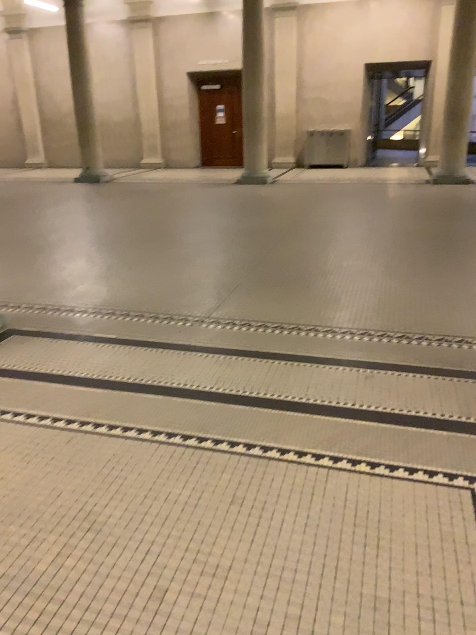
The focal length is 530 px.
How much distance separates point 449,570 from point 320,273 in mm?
3436

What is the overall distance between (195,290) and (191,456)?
2.44m

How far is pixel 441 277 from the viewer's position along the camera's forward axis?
4691 millimetres

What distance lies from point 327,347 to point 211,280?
1682 mm

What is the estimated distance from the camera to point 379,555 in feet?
6.09

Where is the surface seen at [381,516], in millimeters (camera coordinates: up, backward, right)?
(-787, -2025, 555)

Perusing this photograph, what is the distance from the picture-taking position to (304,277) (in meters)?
4.89

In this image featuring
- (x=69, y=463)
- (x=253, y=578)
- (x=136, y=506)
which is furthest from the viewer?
(x=69, y=463)

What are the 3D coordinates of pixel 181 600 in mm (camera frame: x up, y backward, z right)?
(-936, -1706, -181)

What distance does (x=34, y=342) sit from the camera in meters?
3.74

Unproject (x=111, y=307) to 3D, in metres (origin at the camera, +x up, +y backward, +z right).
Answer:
(0.02, -4.34, -1.03)

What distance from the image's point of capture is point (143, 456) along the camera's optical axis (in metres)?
2.41

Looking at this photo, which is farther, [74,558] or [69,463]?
[69,463]

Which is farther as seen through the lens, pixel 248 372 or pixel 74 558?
pixel 248 372

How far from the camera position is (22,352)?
3574 mm

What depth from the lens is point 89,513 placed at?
209cm

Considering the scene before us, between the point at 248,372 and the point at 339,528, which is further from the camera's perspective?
the point at 248,372

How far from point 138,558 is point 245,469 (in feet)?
2.01

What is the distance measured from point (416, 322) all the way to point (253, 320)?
121cm

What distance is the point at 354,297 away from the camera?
441cm

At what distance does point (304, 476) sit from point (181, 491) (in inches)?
20.7

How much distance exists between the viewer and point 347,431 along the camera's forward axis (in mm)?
2574

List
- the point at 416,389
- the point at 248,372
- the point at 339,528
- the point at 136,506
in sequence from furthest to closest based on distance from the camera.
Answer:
the point at 248,372 → the point at 416,389 → the point at 136,506 → the point at 339,528
